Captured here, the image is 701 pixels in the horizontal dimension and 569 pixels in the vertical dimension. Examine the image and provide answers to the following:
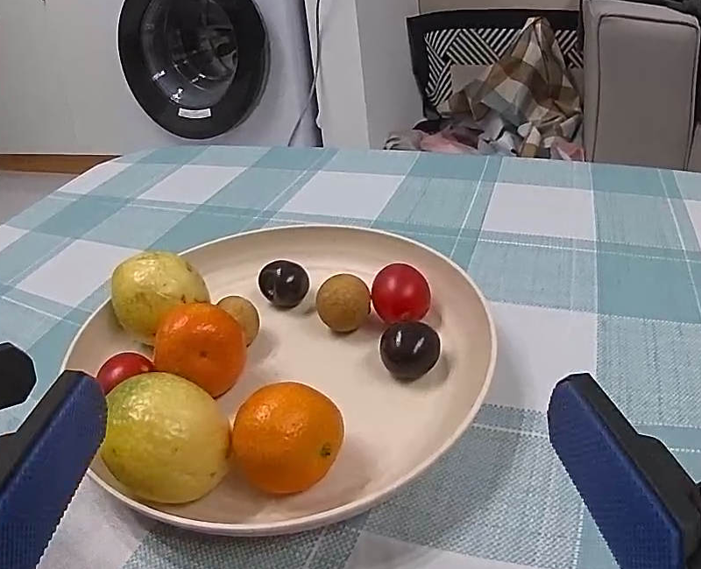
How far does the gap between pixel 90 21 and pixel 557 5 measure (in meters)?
1.431

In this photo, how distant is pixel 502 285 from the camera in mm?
292

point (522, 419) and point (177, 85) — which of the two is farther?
point (177, 85)

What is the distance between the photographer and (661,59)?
0.705 metres

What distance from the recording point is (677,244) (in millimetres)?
301

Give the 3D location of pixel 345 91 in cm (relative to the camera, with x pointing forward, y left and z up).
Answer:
(121.9, 0.9, 45.7)

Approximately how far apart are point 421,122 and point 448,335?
1.468 meters

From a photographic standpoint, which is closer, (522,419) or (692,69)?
(522,419)

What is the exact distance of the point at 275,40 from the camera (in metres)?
1.155

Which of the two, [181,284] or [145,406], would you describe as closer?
[145,406]

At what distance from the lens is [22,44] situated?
1561 millimetres

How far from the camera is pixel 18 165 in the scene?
1958 millimetres

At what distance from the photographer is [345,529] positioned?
18.0 cm

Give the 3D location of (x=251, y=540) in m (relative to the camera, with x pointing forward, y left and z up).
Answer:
(0.178, 0.035, -0.094)

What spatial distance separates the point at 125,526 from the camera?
0.183 metres

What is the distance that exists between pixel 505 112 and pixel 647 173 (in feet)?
3.565

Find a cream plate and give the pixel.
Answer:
(465, 380)

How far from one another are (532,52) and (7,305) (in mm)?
1441
